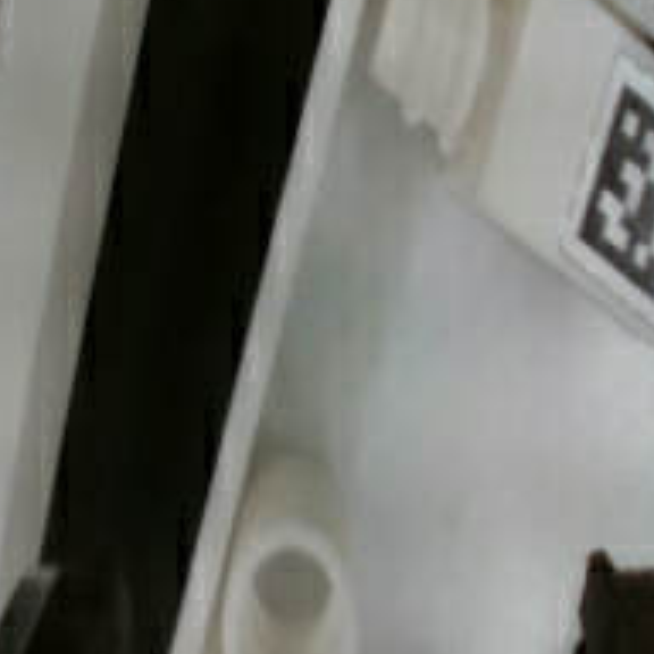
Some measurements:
- Along the viewing direction, how far away is the spot at <212, 277> in centimeters?
- From the viewpoint of this photo, the spot at <212, 277> is 14.7 centimeters away.
- Along the viewing direction, how far away is the spot at <114, 533> in centimeters?
- From the viewpoint of this photo, the spot at <114, 533> is 15.4 centimeters away.
- Along the viewing direction, how far away is the spot at <263, 1> in centimeters?
- From the viewpoint of this photo, the spot at <263, 1> is 13.9 centimeters away.
